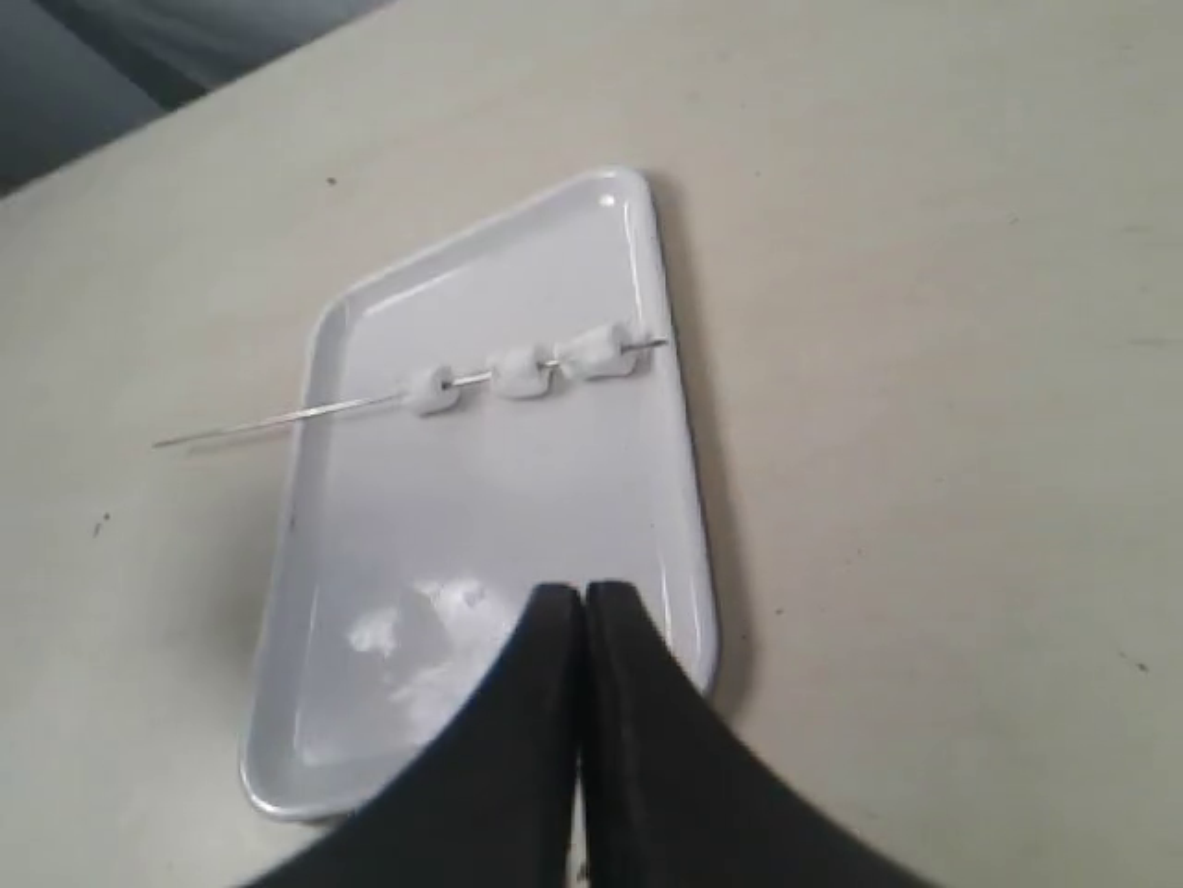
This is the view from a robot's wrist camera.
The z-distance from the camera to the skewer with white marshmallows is 346 millimeters.
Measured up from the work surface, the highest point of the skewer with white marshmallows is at 19 millimeters.
